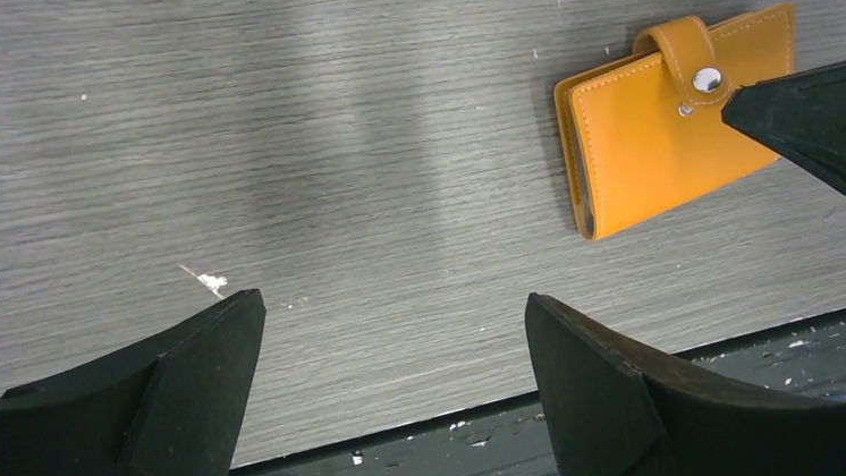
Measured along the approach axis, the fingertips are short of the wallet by 8 cm.
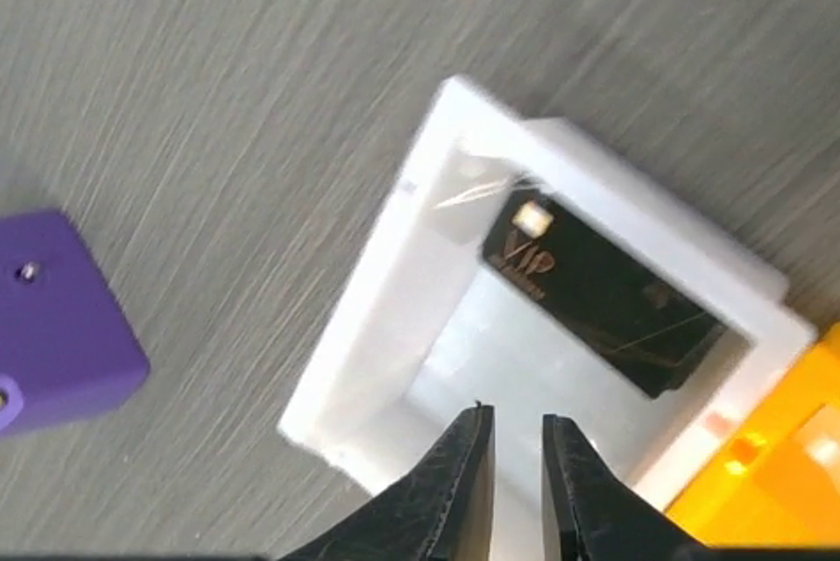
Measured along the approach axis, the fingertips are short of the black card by 9 cm.
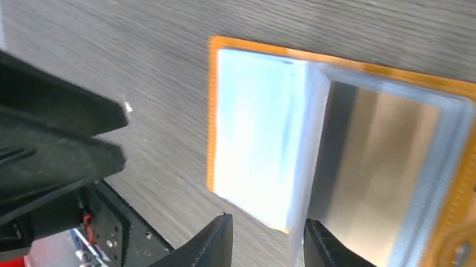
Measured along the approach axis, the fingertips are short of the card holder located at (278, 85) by 8 cm.
